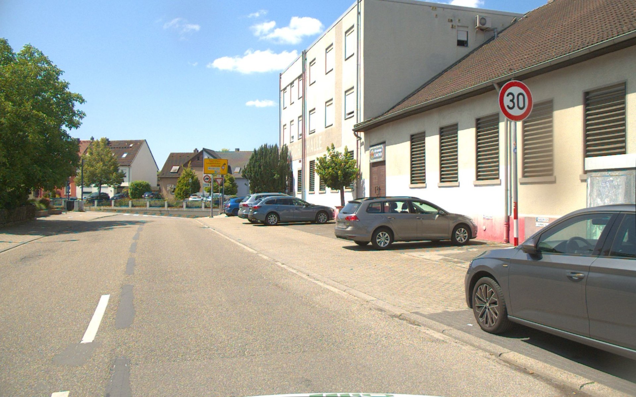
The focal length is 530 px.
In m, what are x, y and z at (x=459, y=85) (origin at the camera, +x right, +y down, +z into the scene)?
(5.43, -4.16, 21.28)

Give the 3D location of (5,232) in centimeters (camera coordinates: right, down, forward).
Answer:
(-1413, 158, 2382)

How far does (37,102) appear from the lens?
96.0ft

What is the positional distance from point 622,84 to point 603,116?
0.88 meters

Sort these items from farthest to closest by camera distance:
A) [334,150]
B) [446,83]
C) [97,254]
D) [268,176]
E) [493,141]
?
1. [268,176]
2. [334,150]
3. [446,83]
4. [493,141]
5. [97,254]

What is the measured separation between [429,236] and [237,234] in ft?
29.0

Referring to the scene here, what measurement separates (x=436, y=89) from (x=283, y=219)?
399 inches

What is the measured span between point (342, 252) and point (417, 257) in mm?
2267

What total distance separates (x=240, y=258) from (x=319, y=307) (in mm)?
6247

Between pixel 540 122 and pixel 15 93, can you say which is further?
pixel 15 93

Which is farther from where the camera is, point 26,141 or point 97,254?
point 26,141

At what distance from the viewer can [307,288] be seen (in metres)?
9.30

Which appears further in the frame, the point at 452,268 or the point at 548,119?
the point at 548,119

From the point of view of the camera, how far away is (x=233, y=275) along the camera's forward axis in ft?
34.9

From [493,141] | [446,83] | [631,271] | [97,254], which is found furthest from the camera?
[446,83]

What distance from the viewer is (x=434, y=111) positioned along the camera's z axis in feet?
69.4

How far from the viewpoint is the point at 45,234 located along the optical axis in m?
24.1

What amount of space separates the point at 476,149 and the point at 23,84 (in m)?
22.1

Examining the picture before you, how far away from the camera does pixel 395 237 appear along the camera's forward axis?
51.8ft

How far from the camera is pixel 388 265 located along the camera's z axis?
11882 millimetres

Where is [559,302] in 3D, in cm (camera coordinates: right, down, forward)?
(230, 100, 521)

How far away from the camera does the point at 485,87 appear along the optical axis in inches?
676

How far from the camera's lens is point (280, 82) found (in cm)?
4573
